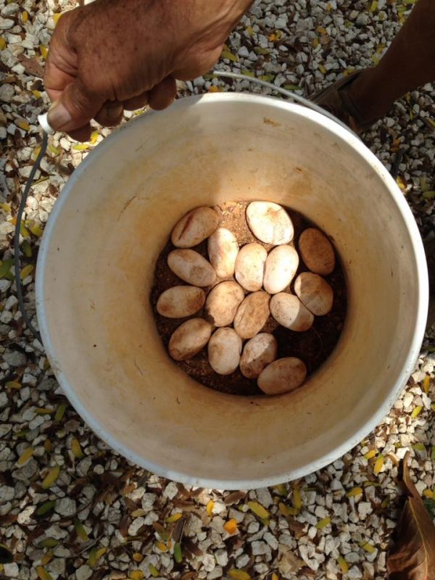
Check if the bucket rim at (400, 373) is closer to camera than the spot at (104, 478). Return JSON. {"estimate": true}
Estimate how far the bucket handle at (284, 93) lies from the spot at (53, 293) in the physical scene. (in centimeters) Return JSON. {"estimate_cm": 24}
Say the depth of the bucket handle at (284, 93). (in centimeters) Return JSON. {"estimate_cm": 66}
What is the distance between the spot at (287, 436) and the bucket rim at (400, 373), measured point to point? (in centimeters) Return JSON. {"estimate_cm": 12}
